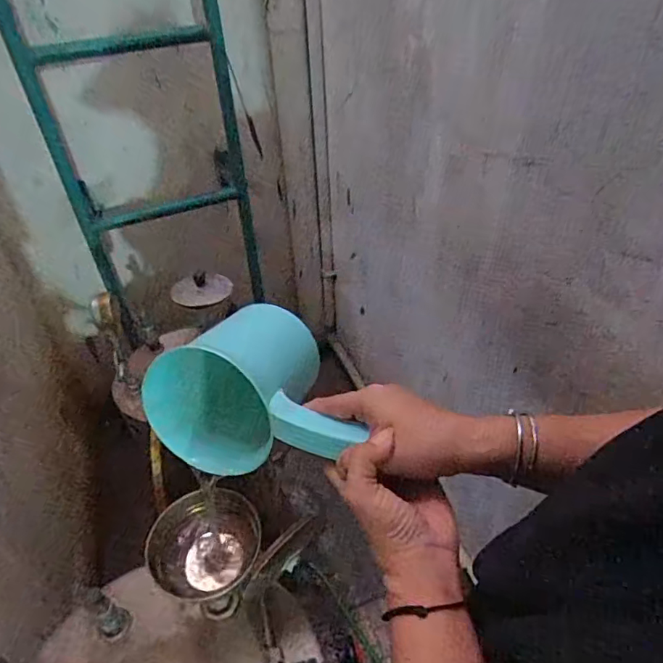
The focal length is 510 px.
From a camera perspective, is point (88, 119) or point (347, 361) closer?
point (88, 119)

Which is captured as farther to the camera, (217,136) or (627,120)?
(217,136)

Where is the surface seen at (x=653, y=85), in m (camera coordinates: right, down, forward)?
(0.277, -0.212, 0.443)

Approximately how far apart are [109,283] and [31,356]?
25.7 cm

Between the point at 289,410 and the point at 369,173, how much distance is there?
1.074 meters

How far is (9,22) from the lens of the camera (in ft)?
3.039

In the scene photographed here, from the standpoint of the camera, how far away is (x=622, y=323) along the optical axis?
0.569 metres

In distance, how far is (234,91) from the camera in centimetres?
122.8

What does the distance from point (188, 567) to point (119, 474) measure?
821 millimetres

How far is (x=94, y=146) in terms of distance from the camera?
1271mm

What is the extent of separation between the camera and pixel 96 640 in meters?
0.583

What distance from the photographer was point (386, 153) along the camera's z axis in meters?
1.214

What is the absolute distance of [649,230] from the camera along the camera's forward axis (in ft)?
1.681

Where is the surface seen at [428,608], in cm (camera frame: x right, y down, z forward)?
(5.9, 16.9, 31.3)

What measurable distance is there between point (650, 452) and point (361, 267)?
1.142m

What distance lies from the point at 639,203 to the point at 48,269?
4.370ft

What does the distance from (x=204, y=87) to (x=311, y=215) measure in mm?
461

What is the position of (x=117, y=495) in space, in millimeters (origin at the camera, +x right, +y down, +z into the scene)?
(-517, 396, 1237)

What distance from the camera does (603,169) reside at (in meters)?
0.535

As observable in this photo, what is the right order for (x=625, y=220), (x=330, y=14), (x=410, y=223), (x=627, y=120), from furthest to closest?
(x=330, y=14), (x=410, y=223), (x=625, y=220), (x=627, y=120)

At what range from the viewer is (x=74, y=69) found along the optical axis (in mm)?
1115

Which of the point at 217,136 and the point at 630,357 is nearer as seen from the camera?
the point at 630,357

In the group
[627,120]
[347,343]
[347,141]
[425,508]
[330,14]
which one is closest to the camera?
[425,508]
